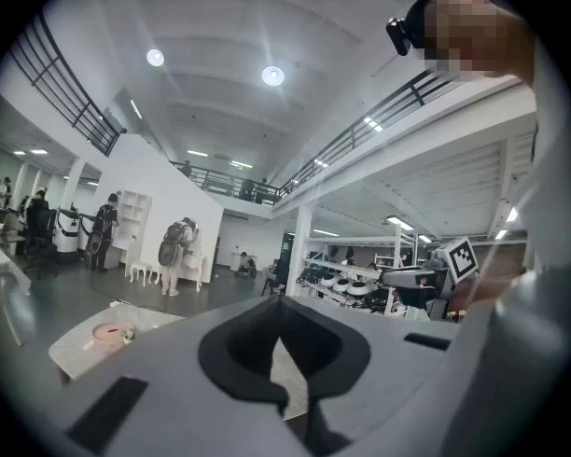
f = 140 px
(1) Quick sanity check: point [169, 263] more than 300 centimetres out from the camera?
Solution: no
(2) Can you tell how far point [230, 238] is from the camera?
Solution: 549.5 centimetres
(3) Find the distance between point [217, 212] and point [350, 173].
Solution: 311.0 centimetres
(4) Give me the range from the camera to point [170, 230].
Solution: 206.6 centimetres
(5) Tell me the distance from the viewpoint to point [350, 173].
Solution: 199.9 centimetres
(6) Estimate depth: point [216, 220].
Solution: 336.2 centimetres
